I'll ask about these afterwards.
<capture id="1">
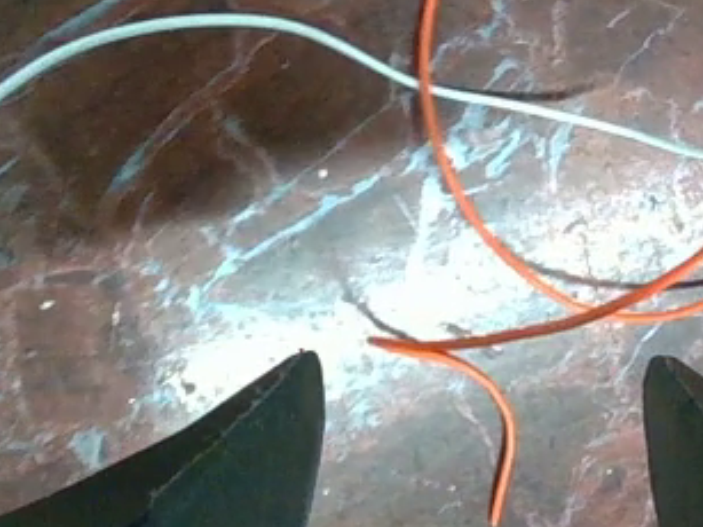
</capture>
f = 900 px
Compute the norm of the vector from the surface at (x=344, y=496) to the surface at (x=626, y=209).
That's roughly 0.094 metres.

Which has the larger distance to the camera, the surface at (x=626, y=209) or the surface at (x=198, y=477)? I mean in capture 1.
The surface at (x=626, y=209) is the farther one.

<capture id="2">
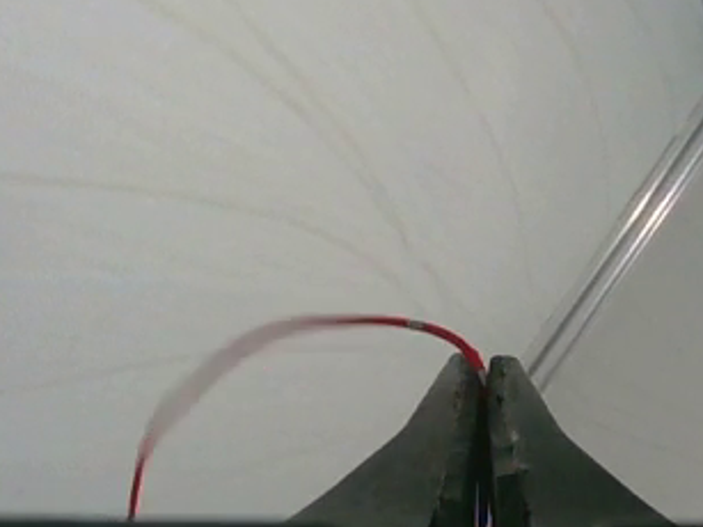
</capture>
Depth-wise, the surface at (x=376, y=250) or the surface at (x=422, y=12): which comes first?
The nearer one is the surface at (x=422, y=12).

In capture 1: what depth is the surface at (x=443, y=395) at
It's 0.209 metres away.

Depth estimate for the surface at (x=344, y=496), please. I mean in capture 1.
Estimated at 0.213 metres.

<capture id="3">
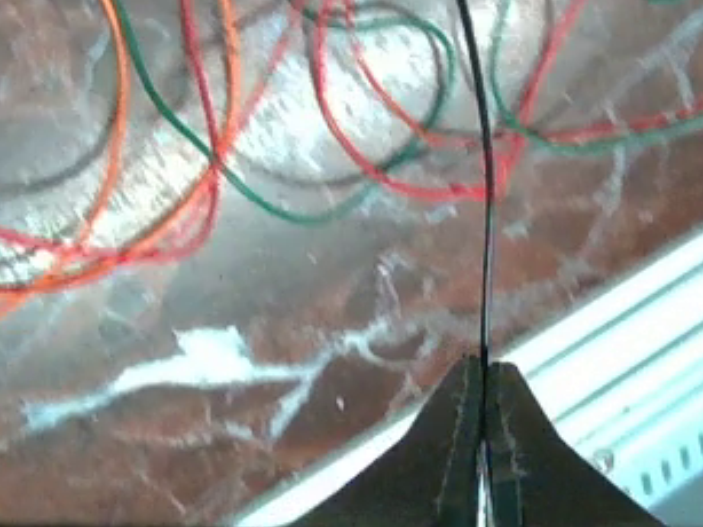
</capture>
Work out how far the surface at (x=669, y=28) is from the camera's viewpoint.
About 0.284 metres.

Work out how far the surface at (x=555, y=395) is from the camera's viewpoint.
Roughly 0.341 metres from the viewpoint.

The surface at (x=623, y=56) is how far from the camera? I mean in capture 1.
0.188 metres.

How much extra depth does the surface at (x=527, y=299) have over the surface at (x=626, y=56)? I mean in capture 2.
The surface at (x=527, y=299) is farther by 0.126 metres.

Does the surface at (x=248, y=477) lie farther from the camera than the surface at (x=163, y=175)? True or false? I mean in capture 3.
True.

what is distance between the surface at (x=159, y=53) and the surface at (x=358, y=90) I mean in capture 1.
Just about 0.038 metres.

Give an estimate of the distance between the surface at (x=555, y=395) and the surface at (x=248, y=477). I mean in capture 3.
My estimate is 0.120 metres.

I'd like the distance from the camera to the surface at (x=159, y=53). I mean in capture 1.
0.169 metres.

